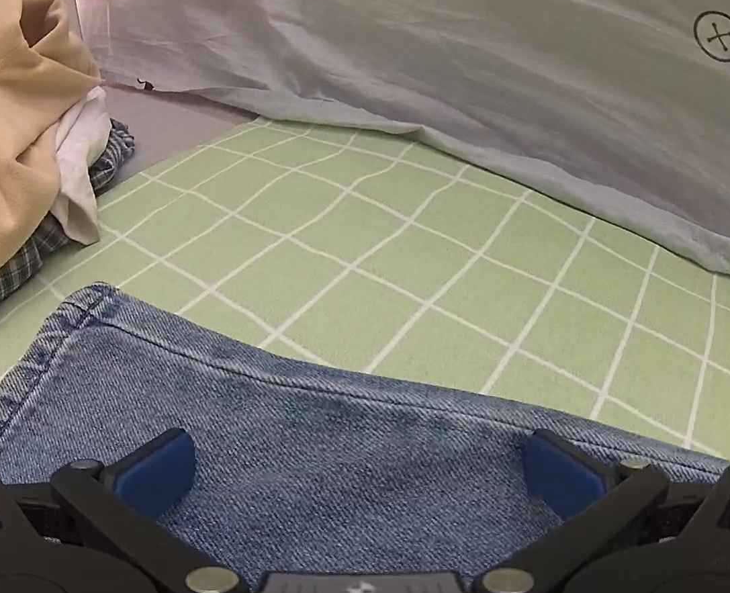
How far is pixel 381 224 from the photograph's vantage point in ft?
0.78

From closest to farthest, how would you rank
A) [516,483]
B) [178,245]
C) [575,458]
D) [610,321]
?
[575,458] < [516,483] < [610,321] < [178,245]

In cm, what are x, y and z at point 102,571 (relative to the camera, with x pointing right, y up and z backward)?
(-3.7, -3.8, -5.5)

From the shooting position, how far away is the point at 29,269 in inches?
8.07

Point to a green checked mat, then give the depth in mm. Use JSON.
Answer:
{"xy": [394, 244], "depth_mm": 226}

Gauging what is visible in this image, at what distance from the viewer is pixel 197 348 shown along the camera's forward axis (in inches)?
6.55

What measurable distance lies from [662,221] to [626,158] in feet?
0.13

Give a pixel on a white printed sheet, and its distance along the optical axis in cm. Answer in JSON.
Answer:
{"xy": [495, 16], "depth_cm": 24.0}

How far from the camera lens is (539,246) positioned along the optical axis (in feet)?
0.75

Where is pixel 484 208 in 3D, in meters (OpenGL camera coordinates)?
(0.061, 0.045, -0.248)

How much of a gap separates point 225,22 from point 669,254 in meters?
0.37

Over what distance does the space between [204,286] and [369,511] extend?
0.12m

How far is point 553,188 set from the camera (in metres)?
0.25

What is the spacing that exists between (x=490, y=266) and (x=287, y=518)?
5.45 inches

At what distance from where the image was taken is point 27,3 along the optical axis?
208mm

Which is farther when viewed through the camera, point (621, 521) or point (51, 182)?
point (51, 182)

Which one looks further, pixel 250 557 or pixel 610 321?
pixel 610 321

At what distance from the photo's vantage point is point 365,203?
25.0 centimetres

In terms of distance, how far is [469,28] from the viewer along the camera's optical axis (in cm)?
25.2
